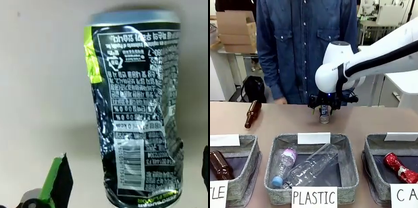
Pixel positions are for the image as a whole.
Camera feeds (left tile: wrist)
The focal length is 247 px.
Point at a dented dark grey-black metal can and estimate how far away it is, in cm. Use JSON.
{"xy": [135, 111], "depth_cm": 12.1}
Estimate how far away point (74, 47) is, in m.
0.156
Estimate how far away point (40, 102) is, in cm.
17.1
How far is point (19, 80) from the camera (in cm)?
16.8
